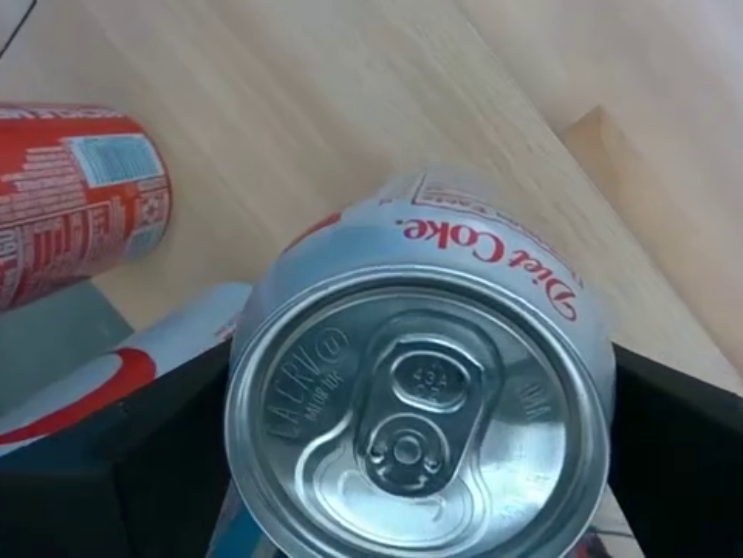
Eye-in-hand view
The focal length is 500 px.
- left or right the red can near [19, 186]: Left.
- end effector tip to the silver Diet Coke can near [423, 406] distance: 32 millimeters.
- the red can near [19, 186] height off gripper centerline, wrist view: Up 31 millimeters.
- depth to the red can near [19, 186]: 140 millimeters.
